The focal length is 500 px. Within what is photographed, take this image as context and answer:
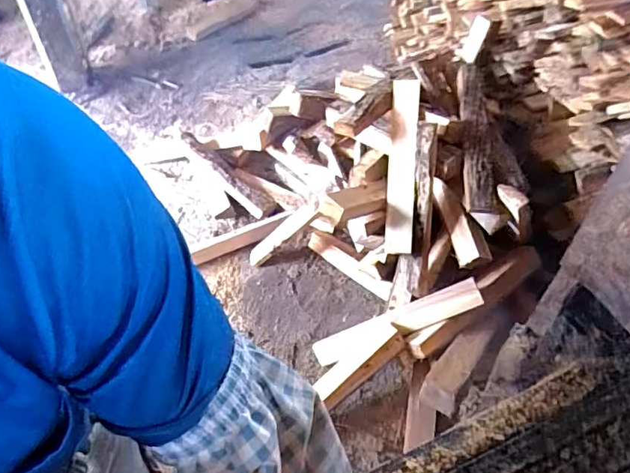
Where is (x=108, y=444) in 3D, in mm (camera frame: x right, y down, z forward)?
(-220, 222, 524)

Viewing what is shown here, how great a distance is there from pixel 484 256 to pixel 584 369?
78.2cm

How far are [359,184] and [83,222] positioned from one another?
4.461ft

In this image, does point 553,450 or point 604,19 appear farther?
point 604,19

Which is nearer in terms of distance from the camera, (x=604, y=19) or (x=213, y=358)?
(x=213, y=358)

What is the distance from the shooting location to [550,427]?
1.984 feet

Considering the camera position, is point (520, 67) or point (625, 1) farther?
point (520, 67)

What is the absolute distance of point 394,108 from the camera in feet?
4.74

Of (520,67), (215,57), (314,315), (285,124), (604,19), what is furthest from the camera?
(215,57)

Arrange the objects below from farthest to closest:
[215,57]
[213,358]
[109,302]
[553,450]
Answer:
[215,57] → [553,450] → [213,358] → [109,302]

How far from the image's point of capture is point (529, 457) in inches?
22.85

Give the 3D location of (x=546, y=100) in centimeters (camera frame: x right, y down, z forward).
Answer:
(69.2, -40.5, 155.4)

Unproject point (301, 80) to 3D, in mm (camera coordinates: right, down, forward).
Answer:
(-67, -746, 2440)

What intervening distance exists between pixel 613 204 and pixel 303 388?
0.43m

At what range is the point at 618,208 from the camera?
1.873 ft

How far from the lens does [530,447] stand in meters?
0.59

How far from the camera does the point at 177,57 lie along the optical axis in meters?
2.59

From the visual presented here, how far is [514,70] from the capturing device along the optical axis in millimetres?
1597

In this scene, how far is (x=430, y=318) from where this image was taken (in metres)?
1.49

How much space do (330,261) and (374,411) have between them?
561 mm

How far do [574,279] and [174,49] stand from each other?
2453 millimetres

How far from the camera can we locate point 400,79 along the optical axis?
4.756ft

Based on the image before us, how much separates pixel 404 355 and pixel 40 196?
4.586 ft
